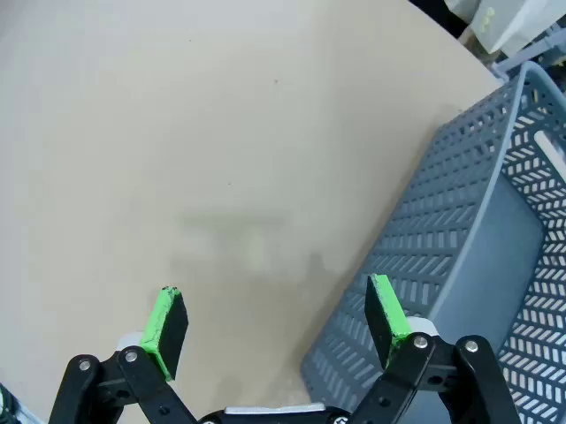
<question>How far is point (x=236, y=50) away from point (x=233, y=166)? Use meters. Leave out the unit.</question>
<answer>0.11</answer>
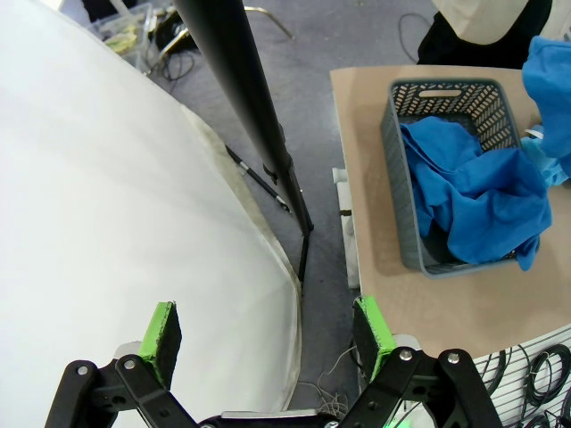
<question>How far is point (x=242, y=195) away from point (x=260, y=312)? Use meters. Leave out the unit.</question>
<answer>0.75</answer>
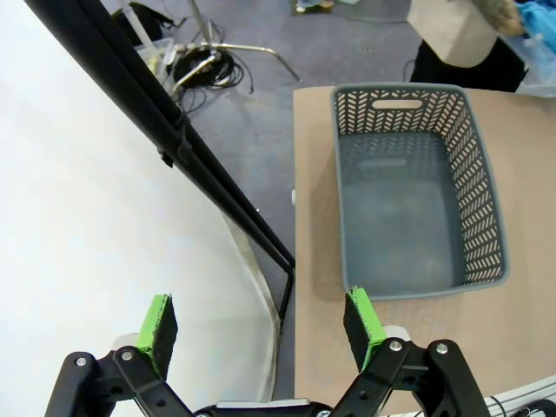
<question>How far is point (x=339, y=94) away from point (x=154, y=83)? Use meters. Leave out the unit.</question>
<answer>0.28</answer>
